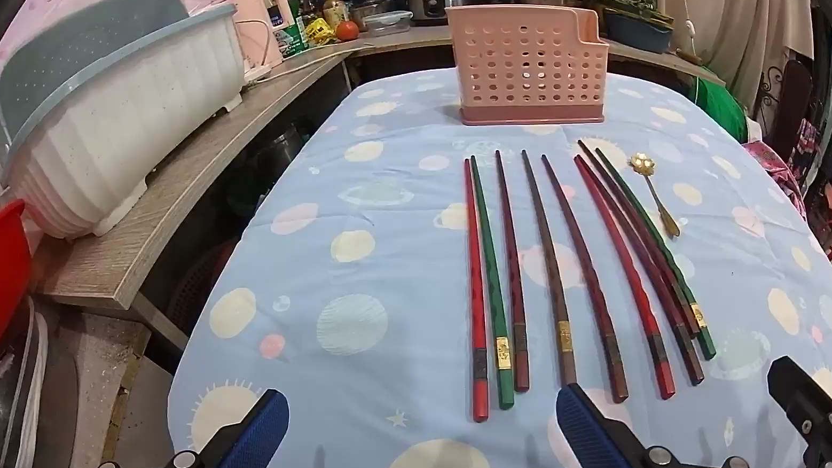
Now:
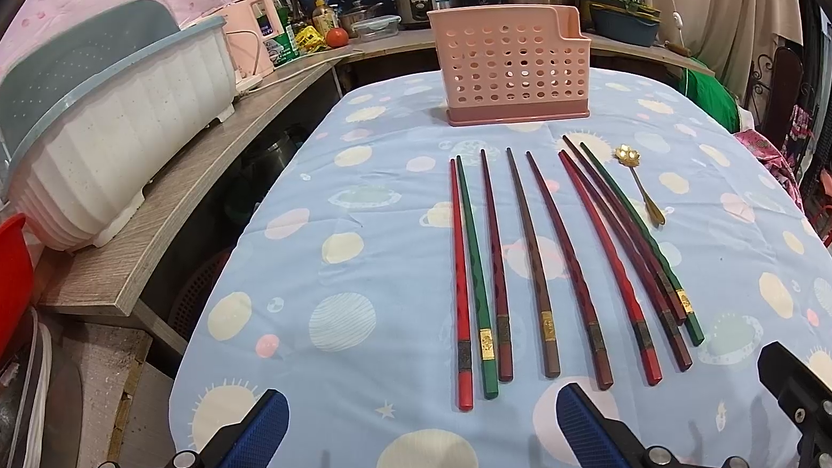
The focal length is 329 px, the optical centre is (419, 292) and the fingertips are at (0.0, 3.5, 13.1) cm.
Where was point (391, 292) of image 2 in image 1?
[403, 295]
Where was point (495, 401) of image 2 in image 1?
[510, 412]
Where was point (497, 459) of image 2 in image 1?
out of view
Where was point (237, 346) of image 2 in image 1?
[241, 345]
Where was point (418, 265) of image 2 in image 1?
[432, 268]
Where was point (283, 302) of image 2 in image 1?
[289, 301]
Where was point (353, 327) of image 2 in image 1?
[364, 330]
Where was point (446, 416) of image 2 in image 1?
[460, 427]
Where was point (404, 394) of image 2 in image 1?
[416, 401]
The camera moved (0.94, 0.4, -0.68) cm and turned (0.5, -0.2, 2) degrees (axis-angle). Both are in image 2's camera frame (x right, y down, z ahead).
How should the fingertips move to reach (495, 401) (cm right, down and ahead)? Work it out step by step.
In image 1: (510, 412)
Lens distortion: too large to triangulate
Depth by eye ≈ 16.1 cm
Right of the camera ≈ 3.9 cm
Down from the camera ≈ 5.7 cm
From the fingertips = (right, down, depth) - fingertips = (3.9, 5.7, 16.1) - (0.0, 3.5, 13.1) = (3.9, 2.2, 3.0) cm
Between the fingers? no
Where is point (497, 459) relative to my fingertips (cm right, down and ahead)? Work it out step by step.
In image 1: out of view, so can't triangulate
Depth by eye ≈ 14.2 cm
Right of the camera ≈ 3.8 cm
Down from the camera ≈ 8.1 cm
From the fingertips = (right, down, depth) - fingertips = (3.8, 8.1, 14.2) - (0.0, 3.5, 13.1) = (3.8, 4.6, 1.1) cm
Between the fingers? no
